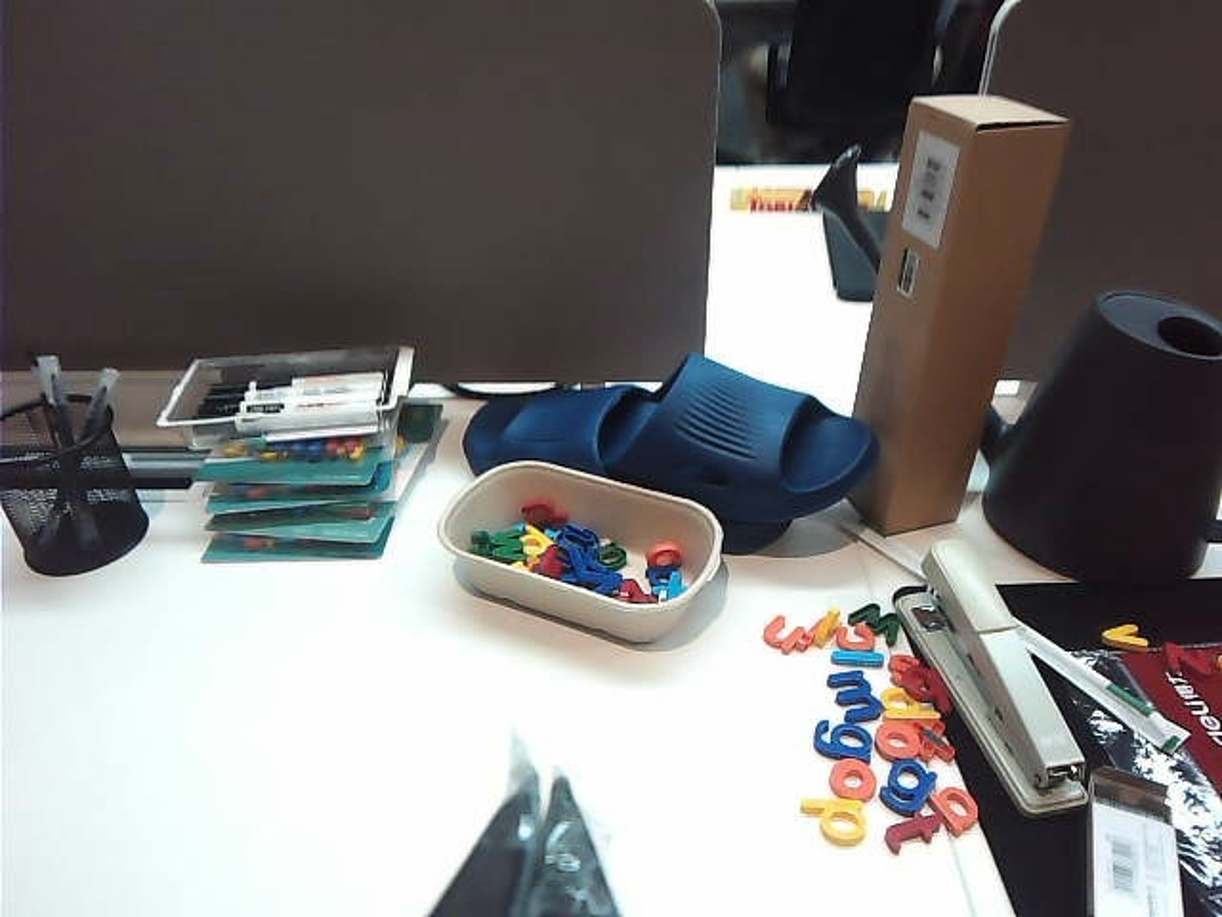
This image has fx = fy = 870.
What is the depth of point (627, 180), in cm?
67.7
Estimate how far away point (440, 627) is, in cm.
57.5
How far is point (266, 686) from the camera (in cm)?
53.7
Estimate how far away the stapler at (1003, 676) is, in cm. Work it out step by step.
Real span ≈ 5.1 cm
Edges: (956, 704), (1030, 661)
Span in the image = √((1030 − 956)² + (704 − 661)²) = 86 px
Depth = focal length × real span ÷ span in the image = 870 × 5.1 ÷ 86 = 51.6 cm
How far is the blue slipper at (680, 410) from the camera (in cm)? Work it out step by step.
Real span ≈ 10.2 cm
Edges: (657, 489), (698, 354)
Span in the image = √((698 − 657)² + (489 − 354)²) = 141 px
Depth = focal length × real span ÷ span in the image = 870 × 10.2 ÷ 141 = 62.9 cm
